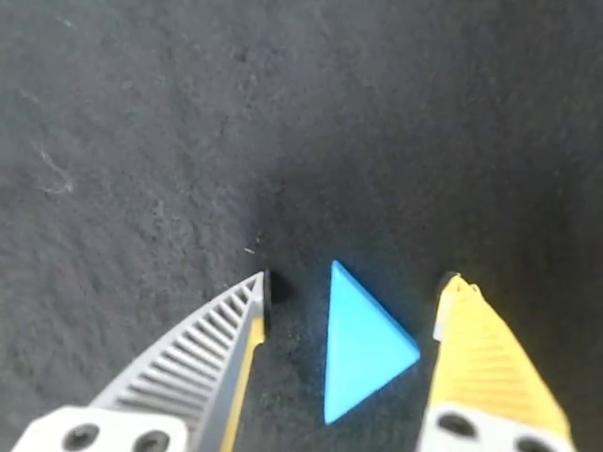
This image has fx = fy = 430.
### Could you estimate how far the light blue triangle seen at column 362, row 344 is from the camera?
Along the camera's viewing axis, the light blue triangle seen at column 362, row 344 is 11.0 centimetres out.

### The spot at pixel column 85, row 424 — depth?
The scene depth at the spot at pixel column 85, row 424 is 7.1 centimetres.

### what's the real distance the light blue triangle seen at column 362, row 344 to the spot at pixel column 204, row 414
In the real scene, the light blue triangle seen at column 362, row 344 and the spot at pixel column 204, row 414 are separated by 4.8 centimetres, point to point.

